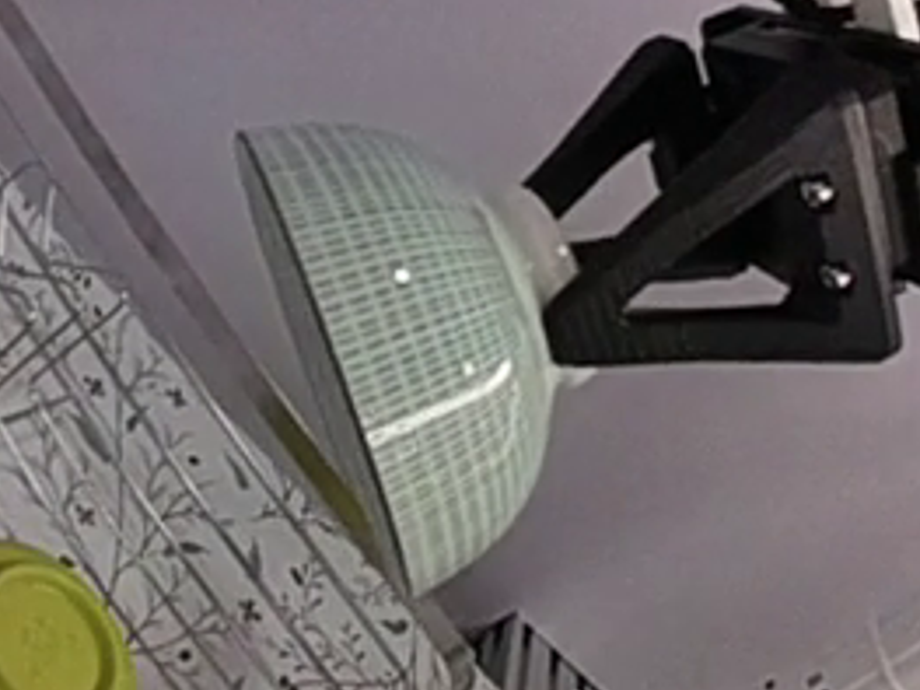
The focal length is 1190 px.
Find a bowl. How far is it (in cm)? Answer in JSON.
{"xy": [400, 337], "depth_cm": 22.4}
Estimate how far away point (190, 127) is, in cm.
68.0
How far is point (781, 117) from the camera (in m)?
0.247
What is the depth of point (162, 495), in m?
0.586
